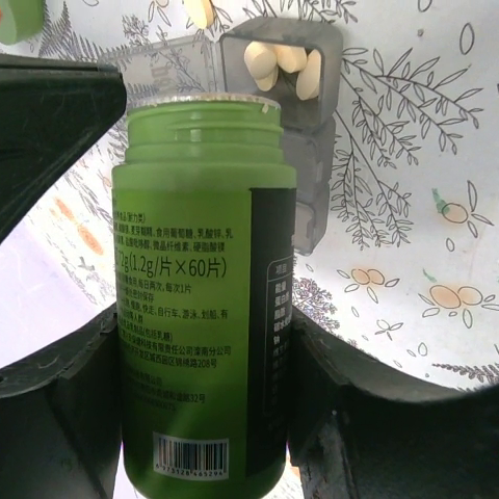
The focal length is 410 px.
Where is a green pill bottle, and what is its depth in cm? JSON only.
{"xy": [205, 184], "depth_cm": 8.7}
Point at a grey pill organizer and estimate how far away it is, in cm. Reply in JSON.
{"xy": [189, 64], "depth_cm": 17.7}
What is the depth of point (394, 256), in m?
0.17
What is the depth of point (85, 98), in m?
0.13
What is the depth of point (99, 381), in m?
0.10
